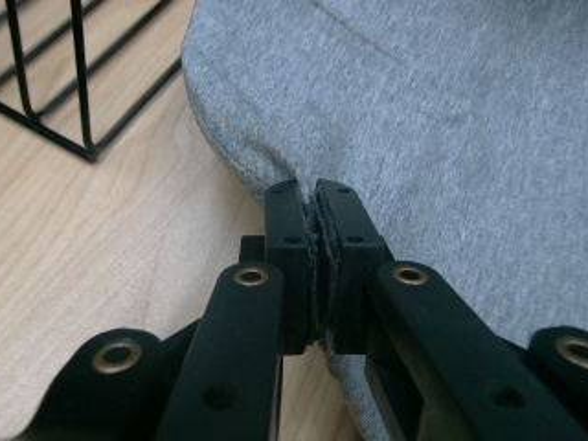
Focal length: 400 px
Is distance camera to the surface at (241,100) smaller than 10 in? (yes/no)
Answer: yes
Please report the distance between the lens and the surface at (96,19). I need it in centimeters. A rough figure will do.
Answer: about 20 cm
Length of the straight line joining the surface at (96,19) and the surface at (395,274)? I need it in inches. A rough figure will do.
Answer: about 8 in
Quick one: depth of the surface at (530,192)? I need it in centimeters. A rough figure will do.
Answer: about 17 cm
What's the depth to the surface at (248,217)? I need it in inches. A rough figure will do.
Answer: about 6 in
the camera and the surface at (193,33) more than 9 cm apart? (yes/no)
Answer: yes
